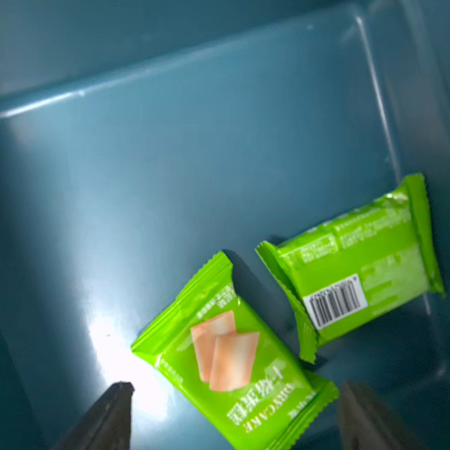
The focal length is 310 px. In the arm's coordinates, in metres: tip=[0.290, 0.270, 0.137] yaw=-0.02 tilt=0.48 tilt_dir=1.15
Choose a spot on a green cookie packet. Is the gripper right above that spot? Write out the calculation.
Green cookie packet: at (210, 343)
Where the gripper would land: (213, 351)
Error right in the image ≈ -0.001 m
Error up in the image ≈ 0.003 m
Image right, in the arm's axes = (cos(yaw), sin(yaw)) = (cos(-0.02), sin(-0.02)) = (1.000, -0.020)
Image up, in the arm's axes = (-sin(yaw), cos(yaw)) = (0.020, 1.000)
Move = error right × image right + error up × image up = -0.001 × (1.000, -0.020) + 0.003 × (0.020, 1.000) = (-0.001, 0.003) m
Goal = tip + move = (0.290, 0.270) + (-0.001, 0.003) = (0.289, 0.273) m
Distance to move = √((-0.001)² + 0.003²) = 0.003 m
Lined up (within 0.02 m)? 0.003 < 0.02, so yes
